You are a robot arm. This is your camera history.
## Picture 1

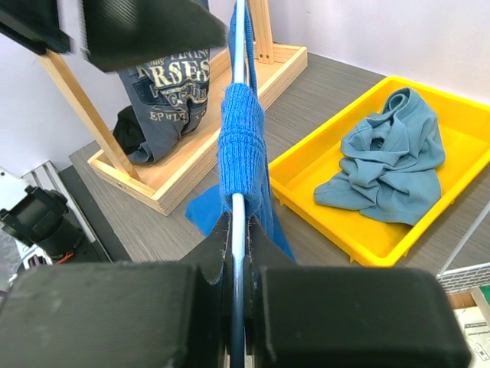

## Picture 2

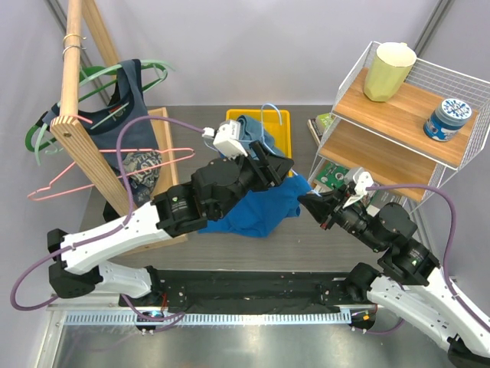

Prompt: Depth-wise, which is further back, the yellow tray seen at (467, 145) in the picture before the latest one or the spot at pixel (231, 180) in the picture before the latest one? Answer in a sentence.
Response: Of the yellow tray seen at (467, 145) in the picture before the latest one and the spot at pixel (231, 180) in the picture before the latest one, the one farther from the camera is the yellow tray seen at (467, 145) in the picture before the latest one.

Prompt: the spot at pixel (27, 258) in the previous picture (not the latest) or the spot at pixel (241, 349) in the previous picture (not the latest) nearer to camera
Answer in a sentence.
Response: Checking the spot at pixel (27, 258) in the previous picture (not the latest) against the spot at pixel (241, 349) in the previous picture (not the latest), the one with less depth is the spot at pixel (241, 349) in the previous picture (not the latest).

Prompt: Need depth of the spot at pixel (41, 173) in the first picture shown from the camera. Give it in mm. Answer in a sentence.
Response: The spot at pixel (41, 173) in the first picture shown appears at a camera distance of 742 mm.

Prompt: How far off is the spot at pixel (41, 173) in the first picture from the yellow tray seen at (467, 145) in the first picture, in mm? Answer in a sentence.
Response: The spot at pixel (41, 173) in the first picture lies at a distance from the yellow tray seen at (467, 145) in the first picture of about 936 mm.

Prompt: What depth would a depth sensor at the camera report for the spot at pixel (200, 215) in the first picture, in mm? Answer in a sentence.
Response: The spot at pixel (200, 215) in the first picture lies at roughly 545 mm from the camera.

